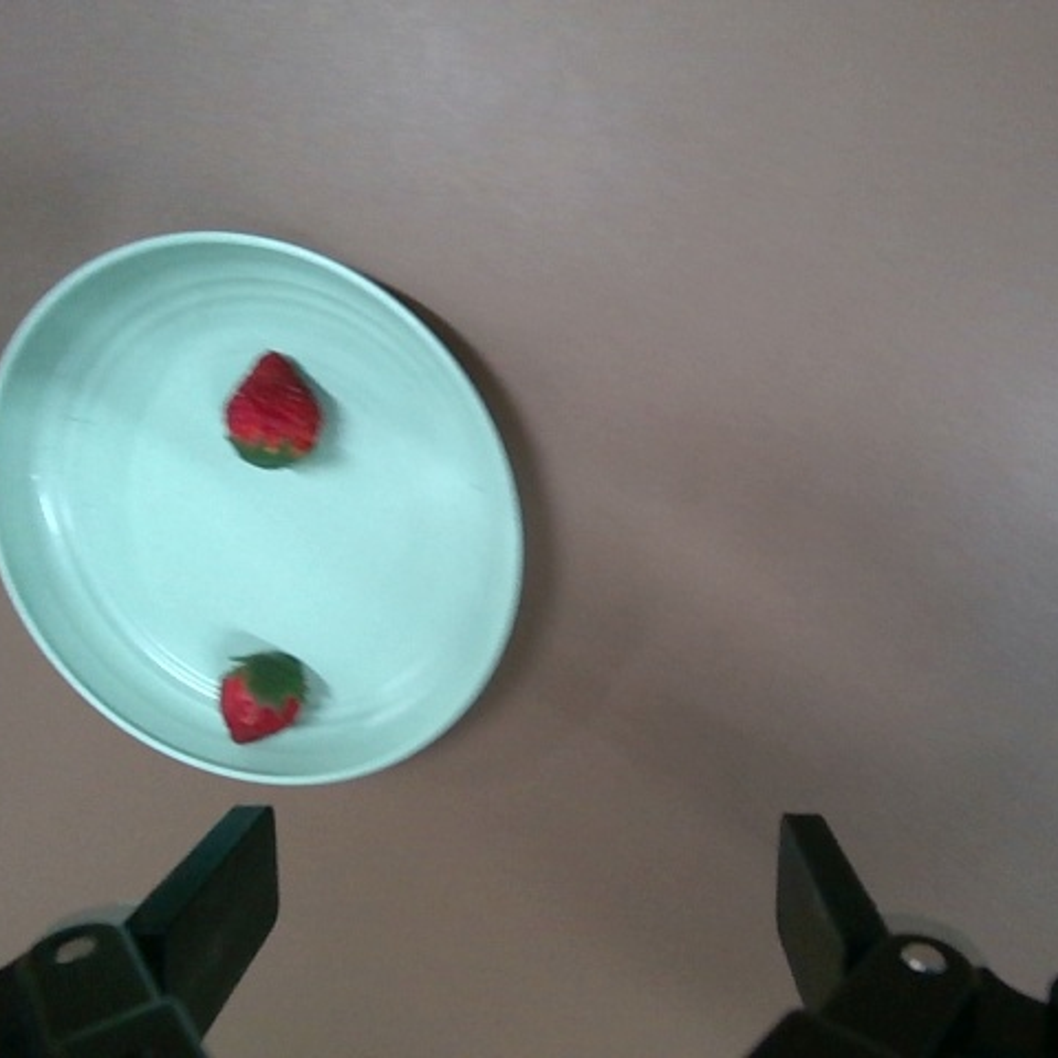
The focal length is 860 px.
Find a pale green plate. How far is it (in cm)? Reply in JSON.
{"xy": [380, 530], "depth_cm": 31.4}
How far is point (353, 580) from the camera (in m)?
0.321
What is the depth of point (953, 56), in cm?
25.1
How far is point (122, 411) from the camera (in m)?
0.314
